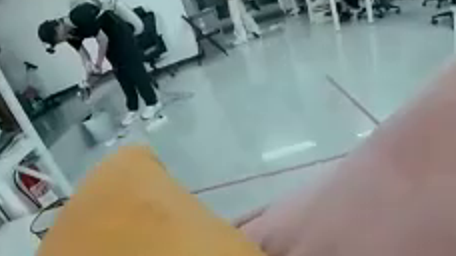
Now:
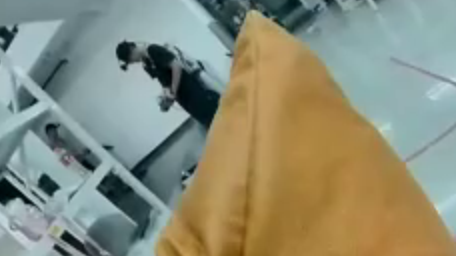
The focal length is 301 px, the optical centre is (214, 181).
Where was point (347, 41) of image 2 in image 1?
[302, 50]
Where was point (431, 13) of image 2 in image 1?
[386, 54]
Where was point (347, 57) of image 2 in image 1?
[295, 64]
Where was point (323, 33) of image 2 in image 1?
[284, 35]
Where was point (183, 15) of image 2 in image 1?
out of view
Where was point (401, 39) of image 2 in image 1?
[344, 62]
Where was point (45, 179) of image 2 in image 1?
out of view
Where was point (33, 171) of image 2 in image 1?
out of view
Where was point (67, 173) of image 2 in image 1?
out of view
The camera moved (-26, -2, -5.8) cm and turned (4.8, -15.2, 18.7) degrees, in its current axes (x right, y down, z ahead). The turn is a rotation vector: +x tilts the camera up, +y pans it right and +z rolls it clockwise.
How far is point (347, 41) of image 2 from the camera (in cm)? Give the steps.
In image 1: (302, 50)
Lens distortion: too large to triangulate
Depth: about 324.7 cm
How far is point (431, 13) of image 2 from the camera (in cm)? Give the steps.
In image 1: (386, 54)
Lens distortion: too large to triangulate
Depth: about 220.6 cm
